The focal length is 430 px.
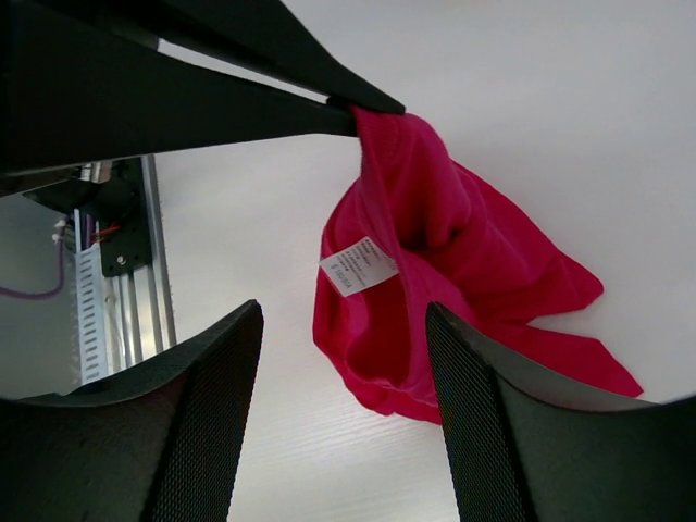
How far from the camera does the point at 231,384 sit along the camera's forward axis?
0.11 metres

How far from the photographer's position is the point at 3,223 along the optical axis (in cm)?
60.6

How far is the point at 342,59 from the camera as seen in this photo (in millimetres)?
552

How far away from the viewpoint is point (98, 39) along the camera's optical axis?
0.07 meters

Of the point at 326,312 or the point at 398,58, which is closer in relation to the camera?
the point at 326,312

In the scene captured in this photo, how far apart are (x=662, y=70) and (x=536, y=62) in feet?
0.40

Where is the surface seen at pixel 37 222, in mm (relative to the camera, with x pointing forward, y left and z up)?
(615, 455, 56)

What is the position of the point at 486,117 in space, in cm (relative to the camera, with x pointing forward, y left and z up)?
(47.1, -15.2, 15.9)

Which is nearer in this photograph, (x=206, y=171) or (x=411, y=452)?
(x=411, y=452)

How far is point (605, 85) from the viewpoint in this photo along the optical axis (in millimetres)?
446

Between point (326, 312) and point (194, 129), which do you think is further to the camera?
point (326, 312)

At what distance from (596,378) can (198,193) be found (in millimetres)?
490

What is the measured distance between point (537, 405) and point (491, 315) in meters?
0.34

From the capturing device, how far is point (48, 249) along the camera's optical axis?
594 millimetres

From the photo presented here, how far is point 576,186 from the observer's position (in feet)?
1.39

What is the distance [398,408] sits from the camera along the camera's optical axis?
40.2cm

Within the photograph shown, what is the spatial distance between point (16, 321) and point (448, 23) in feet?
2.24
